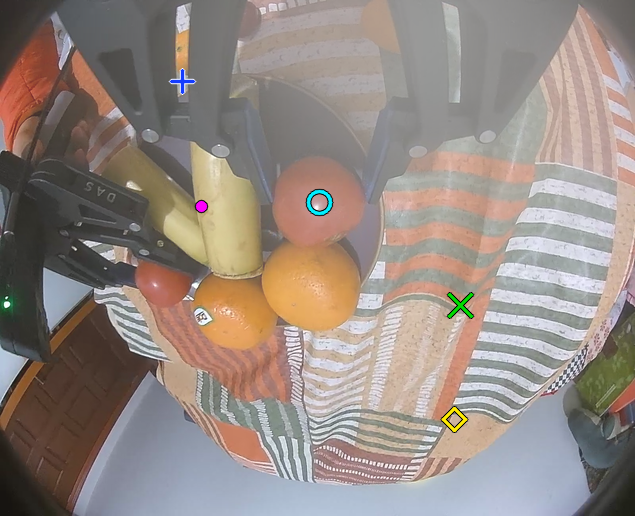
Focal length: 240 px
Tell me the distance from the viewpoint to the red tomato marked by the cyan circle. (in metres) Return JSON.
{"value_m": 0.098}
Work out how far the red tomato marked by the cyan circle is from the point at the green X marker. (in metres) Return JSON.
{"value_m": 0.137}
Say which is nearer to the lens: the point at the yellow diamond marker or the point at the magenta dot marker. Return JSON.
{"value": "point at the magenta dot marker"}
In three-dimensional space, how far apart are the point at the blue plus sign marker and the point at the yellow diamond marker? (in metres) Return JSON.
{"value_m": 0.438}
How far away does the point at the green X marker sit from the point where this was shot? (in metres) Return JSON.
{"value_m": 0.159}
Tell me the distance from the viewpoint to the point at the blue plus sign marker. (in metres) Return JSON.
{"value_m": 0.117}
